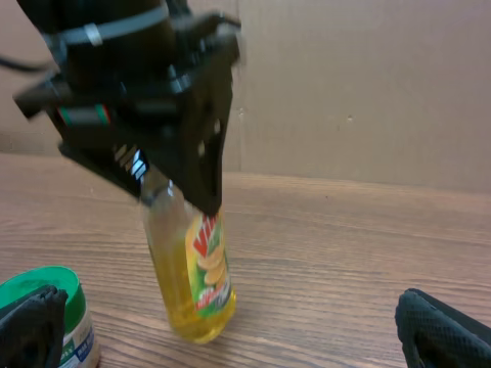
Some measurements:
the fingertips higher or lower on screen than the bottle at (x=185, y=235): lower
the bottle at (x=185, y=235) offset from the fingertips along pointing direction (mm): 104
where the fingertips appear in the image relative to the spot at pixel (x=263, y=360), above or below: above
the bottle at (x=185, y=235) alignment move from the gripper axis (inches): left by 1.3; down by 1.8
